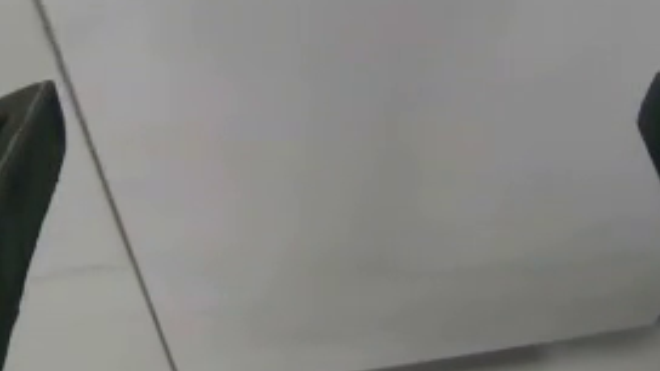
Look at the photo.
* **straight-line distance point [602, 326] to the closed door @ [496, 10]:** 394 mm
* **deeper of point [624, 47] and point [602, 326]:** point [602, 326]
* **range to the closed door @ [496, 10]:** 337 mm
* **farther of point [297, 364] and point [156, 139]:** point [297, 364]
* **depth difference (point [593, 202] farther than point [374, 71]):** 131 mm
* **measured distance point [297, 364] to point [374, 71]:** 313 mm
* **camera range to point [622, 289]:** 599 mm
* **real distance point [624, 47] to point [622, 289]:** 279 mm
